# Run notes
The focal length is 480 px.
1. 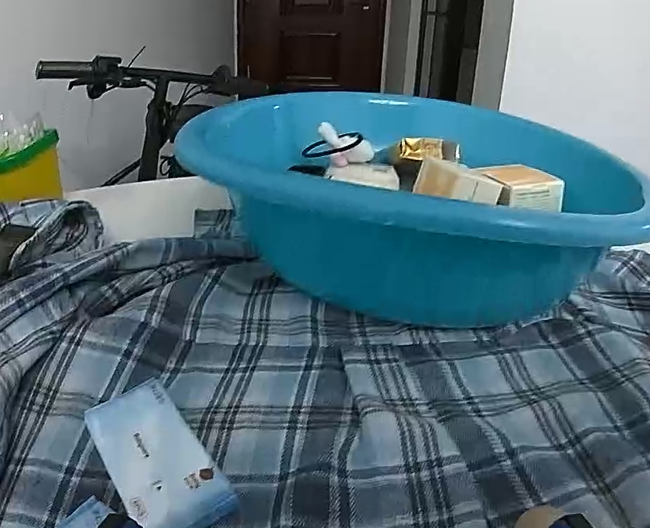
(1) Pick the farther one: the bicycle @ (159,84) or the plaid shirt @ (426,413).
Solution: bicycle
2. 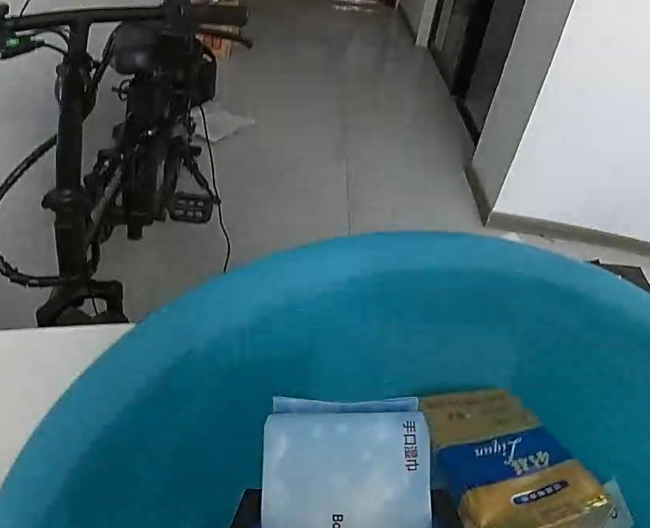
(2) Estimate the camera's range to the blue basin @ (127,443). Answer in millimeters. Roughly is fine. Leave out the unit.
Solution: 131
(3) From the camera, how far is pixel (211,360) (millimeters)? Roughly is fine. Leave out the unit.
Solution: 155
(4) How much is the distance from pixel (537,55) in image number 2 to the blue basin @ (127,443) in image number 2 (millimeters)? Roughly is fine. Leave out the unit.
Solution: 1424
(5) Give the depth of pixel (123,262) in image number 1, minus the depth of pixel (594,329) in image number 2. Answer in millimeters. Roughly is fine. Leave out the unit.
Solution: 99
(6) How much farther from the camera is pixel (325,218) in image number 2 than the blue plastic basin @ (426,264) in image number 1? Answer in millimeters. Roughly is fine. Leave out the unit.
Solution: 1255
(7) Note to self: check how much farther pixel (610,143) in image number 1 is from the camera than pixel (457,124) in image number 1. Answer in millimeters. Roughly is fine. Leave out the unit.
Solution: 1068
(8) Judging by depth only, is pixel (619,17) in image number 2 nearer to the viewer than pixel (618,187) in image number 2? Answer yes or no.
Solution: yes
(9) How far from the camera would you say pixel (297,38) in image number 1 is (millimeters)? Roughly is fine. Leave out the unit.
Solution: 3822
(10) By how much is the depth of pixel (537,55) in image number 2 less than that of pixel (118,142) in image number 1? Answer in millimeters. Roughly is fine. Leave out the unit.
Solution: 325
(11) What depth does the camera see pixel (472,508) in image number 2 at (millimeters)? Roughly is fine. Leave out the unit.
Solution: 144
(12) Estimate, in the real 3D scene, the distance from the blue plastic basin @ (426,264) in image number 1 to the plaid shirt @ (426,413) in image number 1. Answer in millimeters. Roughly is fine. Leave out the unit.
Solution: 73
